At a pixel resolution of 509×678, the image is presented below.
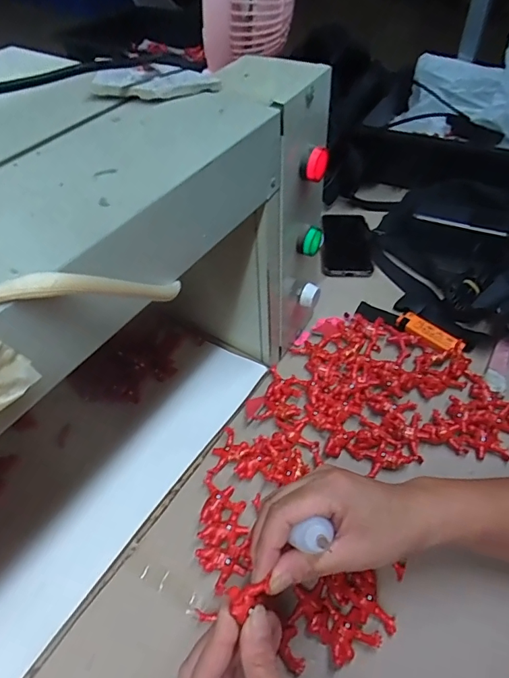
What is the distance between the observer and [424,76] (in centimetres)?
85.9

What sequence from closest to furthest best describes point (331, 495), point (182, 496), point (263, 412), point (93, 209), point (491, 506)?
point (93, 209), point (331, 495), point (491, 506), point (182, 496), point (263, 412)

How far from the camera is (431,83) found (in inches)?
33.81

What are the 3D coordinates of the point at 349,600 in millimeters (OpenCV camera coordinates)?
(74, 205, 359)

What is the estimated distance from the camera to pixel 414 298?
57.6 cm

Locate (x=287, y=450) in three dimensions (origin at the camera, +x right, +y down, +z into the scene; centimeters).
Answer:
(3.2, 10.7, 44.6)

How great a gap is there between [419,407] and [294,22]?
2.256 feet

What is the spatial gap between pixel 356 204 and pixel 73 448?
54.3cm

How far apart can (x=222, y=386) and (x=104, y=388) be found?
12.1 centimetres

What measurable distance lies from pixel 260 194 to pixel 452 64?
69.4 cm

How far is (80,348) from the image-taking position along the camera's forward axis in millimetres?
245

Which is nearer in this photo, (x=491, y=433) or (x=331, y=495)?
(x=331, y=495)

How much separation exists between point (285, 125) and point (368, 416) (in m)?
0.29

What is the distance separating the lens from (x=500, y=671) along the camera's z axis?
0.34 meters

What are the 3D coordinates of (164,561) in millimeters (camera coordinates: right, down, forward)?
(-75, 187, 389)

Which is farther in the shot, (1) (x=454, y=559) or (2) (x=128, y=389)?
(2) (x=128, y=389)

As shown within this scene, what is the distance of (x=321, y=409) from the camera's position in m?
0.48

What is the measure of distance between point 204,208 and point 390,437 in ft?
0.95

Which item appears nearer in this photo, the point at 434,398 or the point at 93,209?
the point at 93,209

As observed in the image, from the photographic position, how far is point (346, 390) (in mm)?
484

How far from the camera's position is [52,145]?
308mm

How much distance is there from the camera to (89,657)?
1.122 feet

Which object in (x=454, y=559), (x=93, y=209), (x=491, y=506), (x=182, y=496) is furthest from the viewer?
(x=182, y=496)
